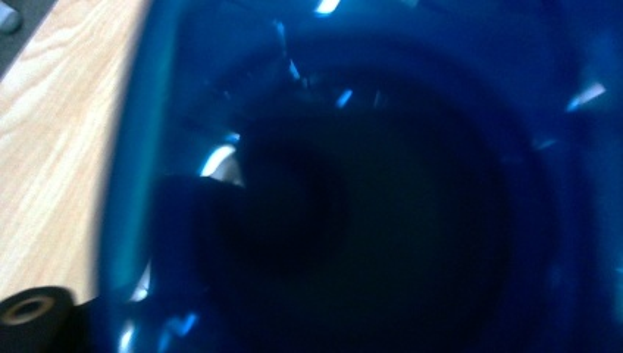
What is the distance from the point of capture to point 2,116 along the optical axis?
0.211m

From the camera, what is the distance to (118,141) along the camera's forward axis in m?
0.202

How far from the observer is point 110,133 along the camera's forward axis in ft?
0.666

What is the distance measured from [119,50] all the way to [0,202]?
12.3 centimetres

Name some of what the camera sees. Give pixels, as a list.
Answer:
- translucent blue bottle (366,184)

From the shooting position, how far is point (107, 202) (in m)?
0.197

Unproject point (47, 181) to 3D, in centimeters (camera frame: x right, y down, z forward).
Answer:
(-16.9, 0.3, 20.2)

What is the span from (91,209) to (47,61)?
108mm

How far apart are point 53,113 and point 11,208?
6.5cm

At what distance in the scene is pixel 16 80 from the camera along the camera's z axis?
0.214 meters

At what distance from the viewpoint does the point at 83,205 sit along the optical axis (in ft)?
0.650

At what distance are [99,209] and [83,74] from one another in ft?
0.300

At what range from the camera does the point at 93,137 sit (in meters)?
0.204

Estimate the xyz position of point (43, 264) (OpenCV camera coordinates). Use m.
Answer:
(-0.166, 0.054, 0.195)

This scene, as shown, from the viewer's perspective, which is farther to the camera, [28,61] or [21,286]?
[28,61]

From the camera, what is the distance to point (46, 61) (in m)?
0.214
